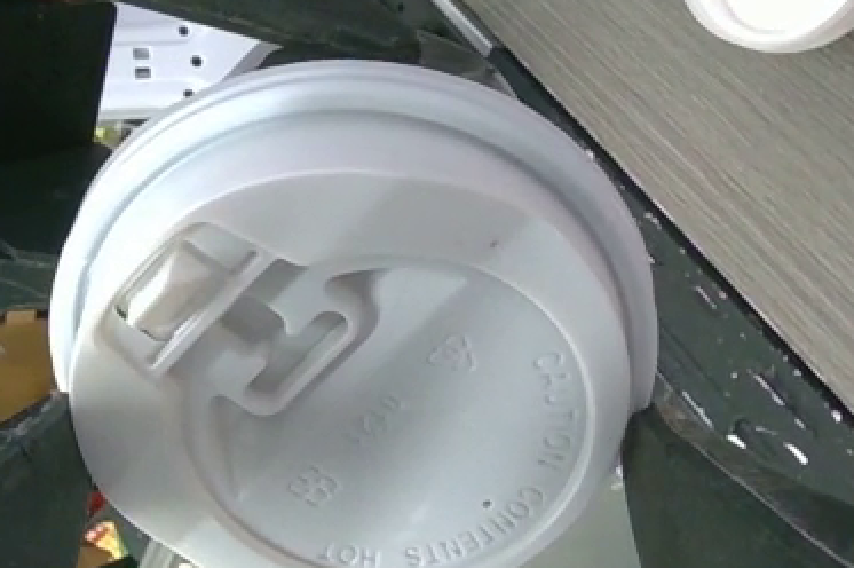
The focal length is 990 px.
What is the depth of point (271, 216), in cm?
12.3
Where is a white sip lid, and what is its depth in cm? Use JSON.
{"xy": [358, 319], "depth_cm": 13.2}
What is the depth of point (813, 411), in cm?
48.3
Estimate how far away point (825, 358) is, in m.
0.475
